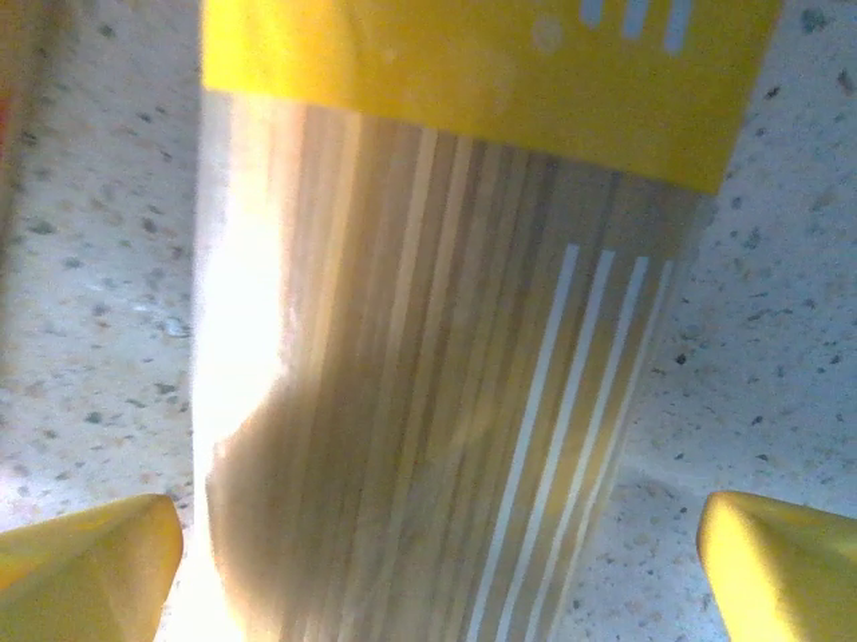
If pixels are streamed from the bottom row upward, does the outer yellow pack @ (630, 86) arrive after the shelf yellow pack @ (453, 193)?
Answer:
Yes.
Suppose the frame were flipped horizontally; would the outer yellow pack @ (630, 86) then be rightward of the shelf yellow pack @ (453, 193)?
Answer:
No.
